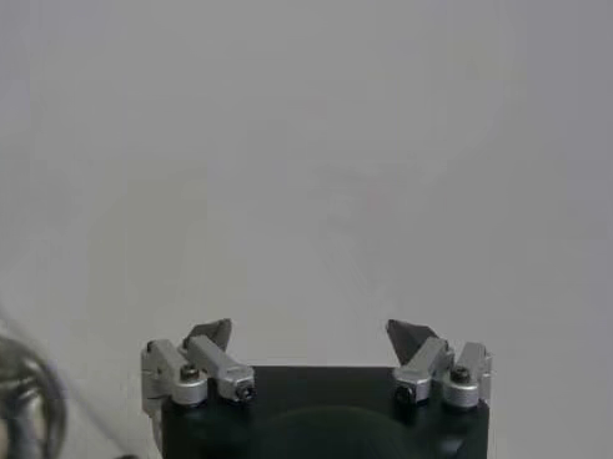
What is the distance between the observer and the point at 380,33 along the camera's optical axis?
13.87 inches

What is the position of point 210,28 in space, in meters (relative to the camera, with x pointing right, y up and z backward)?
(-0.107, 0.224, -0.450)

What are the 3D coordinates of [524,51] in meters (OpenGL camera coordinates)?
(0.158, 0.128, -0.299)

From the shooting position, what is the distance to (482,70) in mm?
312

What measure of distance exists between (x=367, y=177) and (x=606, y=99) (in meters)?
0.173

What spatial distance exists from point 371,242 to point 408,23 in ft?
0.610

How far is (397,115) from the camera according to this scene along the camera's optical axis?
34.5 centimetres

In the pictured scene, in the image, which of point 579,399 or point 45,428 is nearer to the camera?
point 579,399

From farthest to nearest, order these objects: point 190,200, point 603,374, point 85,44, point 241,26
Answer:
point 85,44 → point 190,200 → point 241,26 → point 603,374

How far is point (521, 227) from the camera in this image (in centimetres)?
29.9

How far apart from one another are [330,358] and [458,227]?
172 millimetres

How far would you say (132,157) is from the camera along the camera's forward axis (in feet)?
1.742

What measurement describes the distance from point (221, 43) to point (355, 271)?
0.286 m

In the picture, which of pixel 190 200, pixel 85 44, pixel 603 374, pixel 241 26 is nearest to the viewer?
pixel 603 374

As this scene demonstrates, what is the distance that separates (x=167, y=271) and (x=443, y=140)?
0.357 meters

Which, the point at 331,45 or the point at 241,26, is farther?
the point at 241,26

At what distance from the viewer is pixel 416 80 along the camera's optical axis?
1.106 feet

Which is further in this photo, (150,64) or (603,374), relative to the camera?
(150,64)

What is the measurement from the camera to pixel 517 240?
0.986ft

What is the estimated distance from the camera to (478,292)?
0.317 m

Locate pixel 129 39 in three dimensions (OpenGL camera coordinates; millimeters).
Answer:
(-231, 248, -522)

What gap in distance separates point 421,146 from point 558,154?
3.77 inches

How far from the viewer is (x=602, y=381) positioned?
278mm
